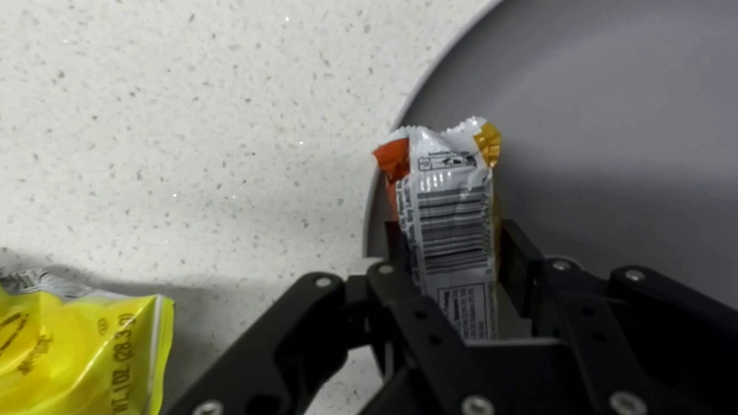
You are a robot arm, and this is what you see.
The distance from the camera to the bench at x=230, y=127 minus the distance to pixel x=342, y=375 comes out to -4.1 cm.
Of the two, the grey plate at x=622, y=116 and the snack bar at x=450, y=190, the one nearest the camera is the snack bar.
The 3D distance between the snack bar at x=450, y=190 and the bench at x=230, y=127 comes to 10.5 cm.
